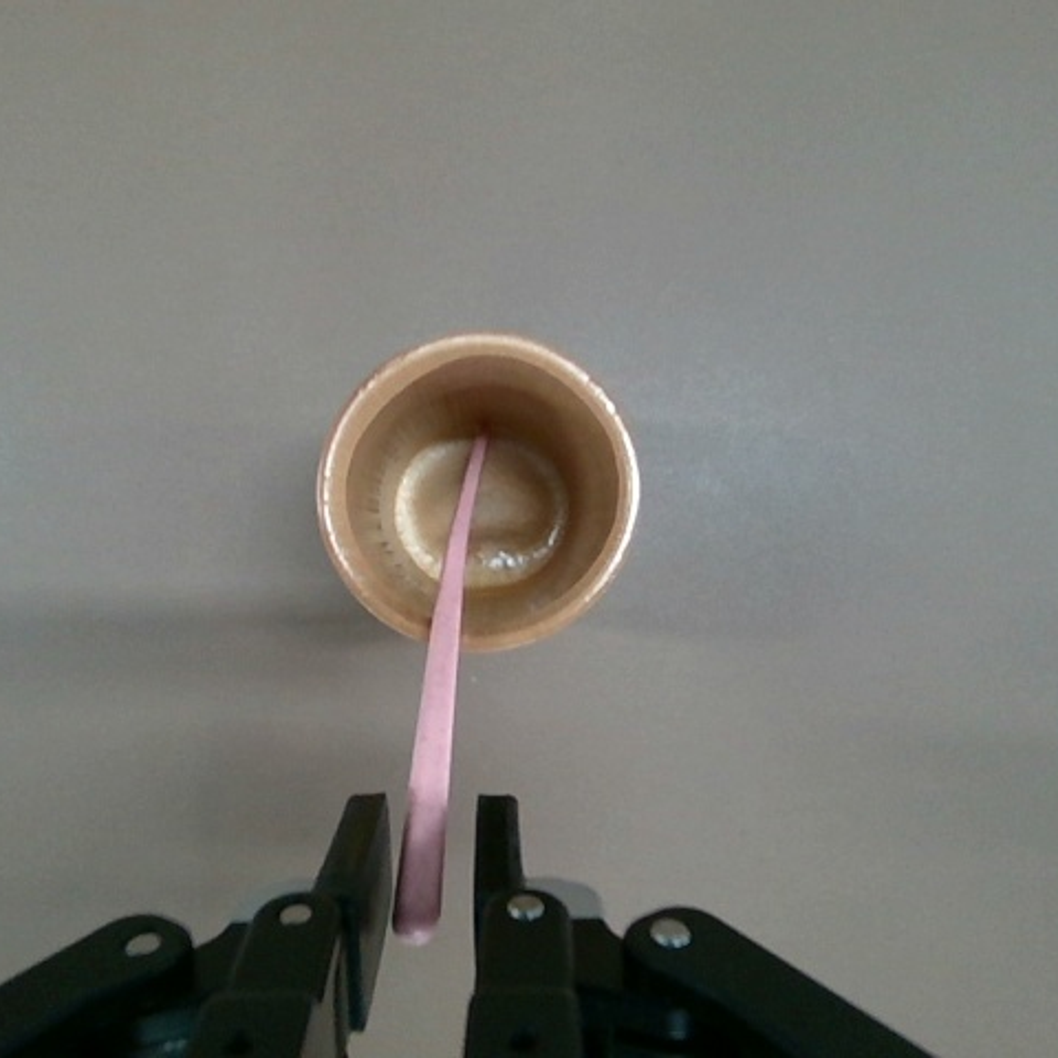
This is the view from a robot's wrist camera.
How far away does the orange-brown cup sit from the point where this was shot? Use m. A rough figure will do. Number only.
0.23

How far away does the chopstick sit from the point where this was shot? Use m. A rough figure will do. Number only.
0.18

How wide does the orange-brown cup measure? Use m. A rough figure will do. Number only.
0.08

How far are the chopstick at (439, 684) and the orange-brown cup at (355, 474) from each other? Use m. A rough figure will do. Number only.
0.08

